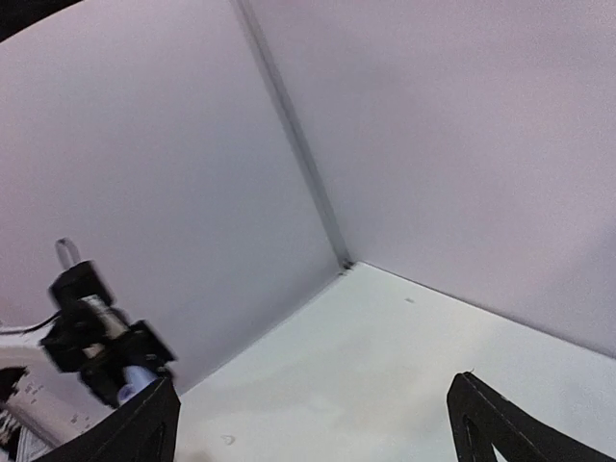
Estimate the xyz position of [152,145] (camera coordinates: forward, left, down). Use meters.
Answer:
(0.660, 0.350, -0.188)

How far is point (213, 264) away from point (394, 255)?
448 mm

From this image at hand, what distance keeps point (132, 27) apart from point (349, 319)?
83.8 centimetres

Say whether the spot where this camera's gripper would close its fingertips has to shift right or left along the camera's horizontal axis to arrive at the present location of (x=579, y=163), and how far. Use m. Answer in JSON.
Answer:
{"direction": "right", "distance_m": 0.350}

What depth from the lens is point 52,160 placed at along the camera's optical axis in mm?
533

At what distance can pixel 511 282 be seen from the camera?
52.4cm

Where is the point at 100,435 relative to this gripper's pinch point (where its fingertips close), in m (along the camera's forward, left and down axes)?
(-0.037, 0.050, -0.004)

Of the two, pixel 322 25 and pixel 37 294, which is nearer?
pixel 322 25

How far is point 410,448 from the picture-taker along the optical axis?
42.5 centimetres

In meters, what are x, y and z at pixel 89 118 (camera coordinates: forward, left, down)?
(0.564, 0.466, -0.237)

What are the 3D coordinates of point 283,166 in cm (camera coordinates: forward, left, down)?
(86.8, 6.9, -17.2)

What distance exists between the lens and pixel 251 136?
799 mm

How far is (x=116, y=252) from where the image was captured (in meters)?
0.654

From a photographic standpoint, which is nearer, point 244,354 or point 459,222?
point 459,222

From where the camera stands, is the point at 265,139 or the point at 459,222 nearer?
the point at 459,222

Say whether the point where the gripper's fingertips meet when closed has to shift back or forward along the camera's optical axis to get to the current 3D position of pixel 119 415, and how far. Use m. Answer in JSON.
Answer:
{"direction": "back", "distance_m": 0.027}

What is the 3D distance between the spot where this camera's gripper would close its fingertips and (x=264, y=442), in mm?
563

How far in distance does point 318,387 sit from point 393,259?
14.00 inches

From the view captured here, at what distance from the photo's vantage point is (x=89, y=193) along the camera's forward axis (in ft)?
1.952

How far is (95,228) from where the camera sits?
61.6 centimetres

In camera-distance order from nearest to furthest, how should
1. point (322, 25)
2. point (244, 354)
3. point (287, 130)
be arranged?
point (322, 25) < point (244, 354) < point (287, 130)

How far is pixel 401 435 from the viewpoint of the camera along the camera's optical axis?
1.479ft

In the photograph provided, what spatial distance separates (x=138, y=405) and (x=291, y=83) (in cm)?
71.9

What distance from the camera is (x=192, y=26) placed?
25.44 inches

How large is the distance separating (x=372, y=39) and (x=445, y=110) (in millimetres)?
162

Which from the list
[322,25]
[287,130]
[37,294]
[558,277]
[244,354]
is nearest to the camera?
[558,277]

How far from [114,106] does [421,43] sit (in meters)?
0.612
